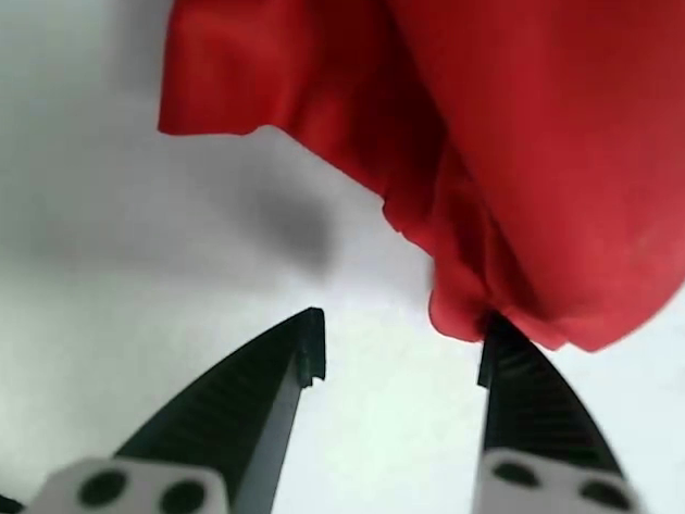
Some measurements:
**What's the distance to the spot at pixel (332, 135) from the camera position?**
12 cm

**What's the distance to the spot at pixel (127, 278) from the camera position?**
13 cm

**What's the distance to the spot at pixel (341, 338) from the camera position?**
14 cm

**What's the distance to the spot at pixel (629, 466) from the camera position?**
16 cm

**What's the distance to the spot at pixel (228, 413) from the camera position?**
9 cm

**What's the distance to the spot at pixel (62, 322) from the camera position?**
13 cm

